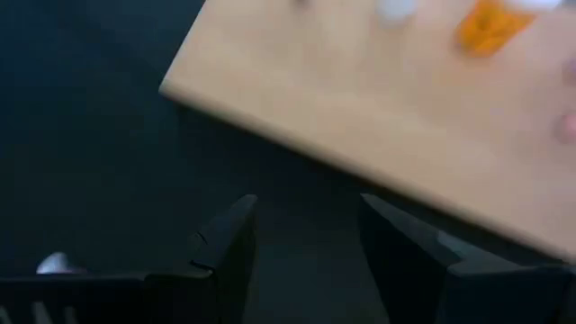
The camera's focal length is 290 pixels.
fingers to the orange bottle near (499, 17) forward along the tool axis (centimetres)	13.6
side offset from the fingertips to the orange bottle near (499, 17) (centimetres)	14.2 right
